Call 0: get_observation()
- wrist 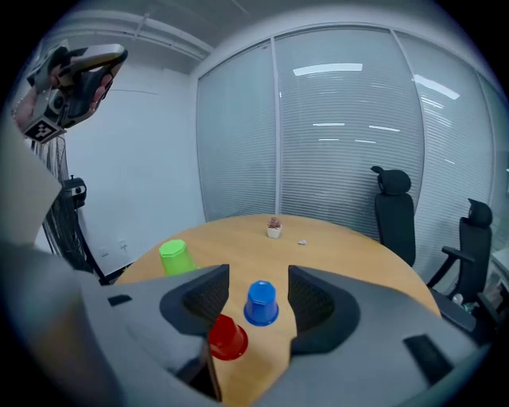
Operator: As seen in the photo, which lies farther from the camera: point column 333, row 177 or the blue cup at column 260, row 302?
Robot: Point column 333, row 177
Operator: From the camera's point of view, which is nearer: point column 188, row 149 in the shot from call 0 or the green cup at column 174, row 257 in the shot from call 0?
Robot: The green cup at column 174, row 257 in the shot from call 0
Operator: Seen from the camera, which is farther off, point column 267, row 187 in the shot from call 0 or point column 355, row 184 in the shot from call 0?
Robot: Point column 267, row 187 in the shot from call 0
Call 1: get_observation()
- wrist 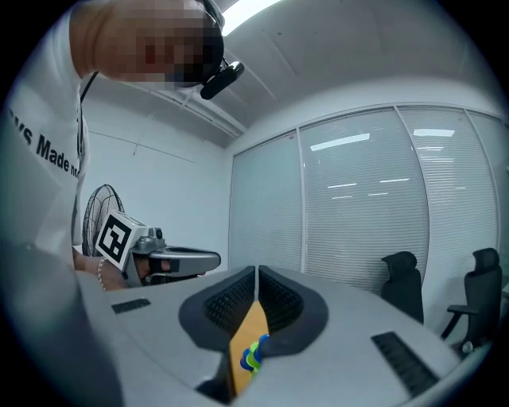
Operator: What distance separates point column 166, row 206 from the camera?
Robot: 1317 millimeters
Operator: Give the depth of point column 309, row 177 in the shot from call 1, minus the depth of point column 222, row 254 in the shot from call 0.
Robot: 689 millimeters
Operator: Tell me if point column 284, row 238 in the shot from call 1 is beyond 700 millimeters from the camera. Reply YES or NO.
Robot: YES
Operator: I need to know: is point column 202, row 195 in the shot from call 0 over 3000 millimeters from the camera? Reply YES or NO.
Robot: NO
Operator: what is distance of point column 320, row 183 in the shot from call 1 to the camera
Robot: 1016 millimeters
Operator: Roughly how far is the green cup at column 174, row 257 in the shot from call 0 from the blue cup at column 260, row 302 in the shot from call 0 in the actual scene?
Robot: 157 millimeters
